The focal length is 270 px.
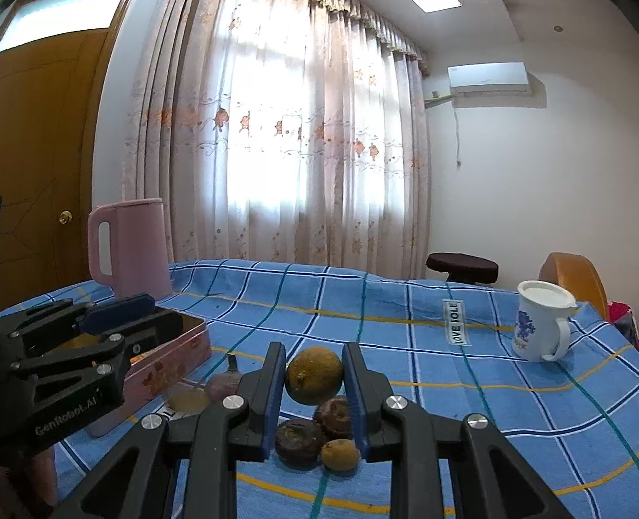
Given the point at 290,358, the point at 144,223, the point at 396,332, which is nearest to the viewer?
the point at 290,358

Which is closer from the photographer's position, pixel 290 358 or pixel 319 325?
pixel 290 358

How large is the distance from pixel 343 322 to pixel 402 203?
6.342 feet

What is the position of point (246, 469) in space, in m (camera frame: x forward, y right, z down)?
(0.153, -0.054, 0.156)

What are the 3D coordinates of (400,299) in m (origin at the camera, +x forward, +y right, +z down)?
(0.437, 0.135, 0.065)

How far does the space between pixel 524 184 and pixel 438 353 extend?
91.71 inches

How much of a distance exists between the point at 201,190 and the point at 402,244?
5.464ft

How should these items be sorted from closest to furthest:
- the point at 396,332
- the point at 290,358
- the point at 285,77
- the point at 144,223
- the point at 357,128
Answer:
the point at 290,358, the point at 396,332, the point at 144,223, the point at 285,77, the point at 357,128

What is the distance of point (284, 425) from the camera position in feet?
0.60

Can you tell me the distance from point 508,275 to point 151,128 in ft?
8.87

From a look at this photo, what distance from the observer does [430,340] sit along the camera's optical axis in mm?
366

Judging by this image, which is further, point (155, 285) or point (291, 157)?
point (291, 157)

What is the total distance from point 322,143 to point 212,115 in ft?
2.08

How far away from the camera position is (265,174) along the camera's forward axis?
1.36 metres

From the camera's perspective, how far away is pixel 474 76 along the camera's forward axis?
5.771ft

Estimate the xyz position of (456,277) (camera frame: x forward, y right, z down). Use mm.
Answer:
(1895, 1048, 124)

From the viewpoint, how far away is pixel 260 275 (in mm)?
531

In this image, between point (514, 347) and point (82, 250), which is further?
point (82, 250)

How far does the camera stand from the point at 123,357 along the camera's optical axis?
97mm

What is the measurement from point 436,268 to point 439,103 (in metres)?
1.70

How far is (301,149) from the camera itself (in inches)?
58.34

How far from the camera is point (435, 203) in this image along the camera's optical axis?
96.35 inches

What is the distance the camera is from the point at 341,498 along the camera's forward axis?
0.13m
